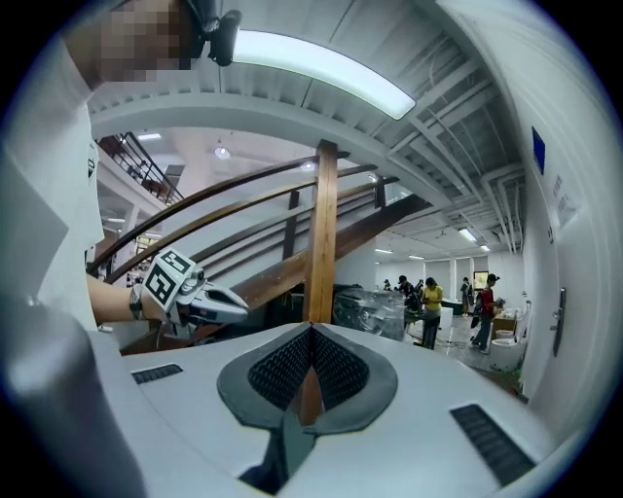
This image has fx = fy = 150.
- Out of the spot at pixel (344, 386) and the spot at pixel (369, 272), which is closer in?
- the spot at pixel (344, 386)
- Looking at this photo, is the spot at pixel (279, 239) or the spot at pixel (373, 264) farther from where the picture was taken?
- the spot at pixel (373, 264)
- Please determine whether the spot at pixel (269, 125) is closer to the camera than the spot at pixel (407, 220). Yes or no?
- yes
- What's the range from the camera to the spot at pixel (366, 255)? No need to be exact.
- 2.8 m
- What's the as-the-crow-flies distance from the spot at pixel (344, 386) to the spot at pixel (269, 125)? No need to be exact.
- 1.5 m
